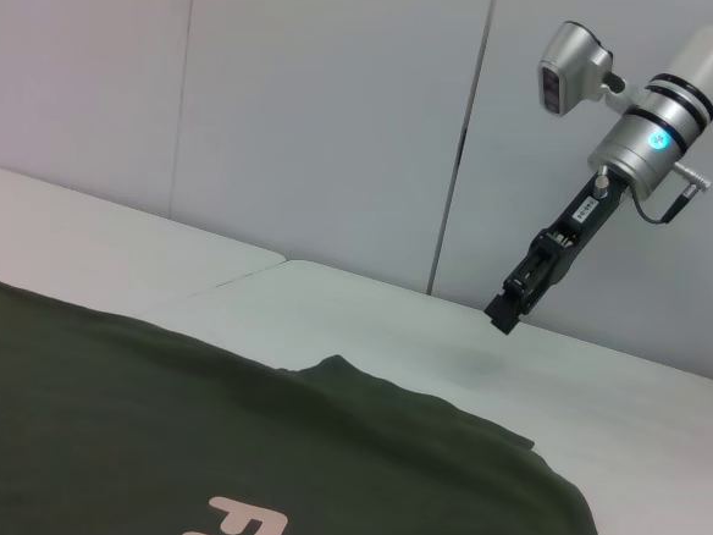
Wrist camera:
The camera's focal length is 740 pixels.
the spot at <86, 360> z-depth (cm):
55.4
camera depth of the spot at <612, 25> (cm):
76.4
the spot at <622, 224>–the spot at <86, 360> distance (cm):
55.4
range to the spot at <211, 285> (cm):
78.0
